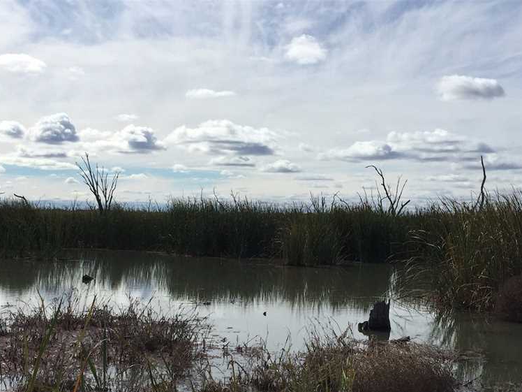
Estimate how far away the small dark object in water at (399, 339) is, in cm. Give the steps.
Opposite edges: (389, 342), (410, 338)
Real size ≈ 21.0 cm
Size in pixels = √((410 − 389)² + (342 − 338)²) = 21 px
Focal length ≈ 640 px
Depth = focal length × real size / size in pixels = 640 × 21.0 / 21 = 640.0 cm
